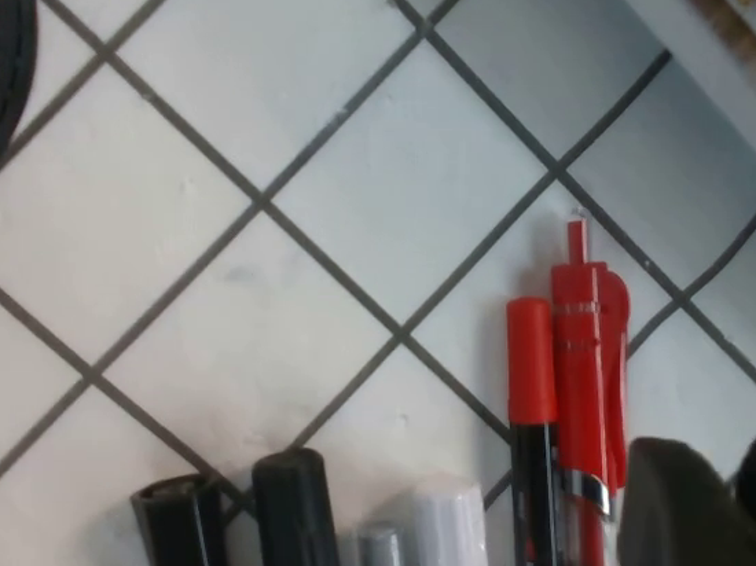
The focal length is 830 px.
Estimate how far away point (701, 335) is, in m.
0.182
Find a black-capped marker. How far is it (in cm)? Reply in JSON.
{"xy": [178, 510], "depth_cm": 15.6}
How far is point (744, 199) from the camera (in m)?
0.181
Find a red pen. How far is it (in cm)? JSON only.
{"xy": [590, 297], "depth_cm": 17.0}
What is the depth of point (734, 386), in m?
0.185
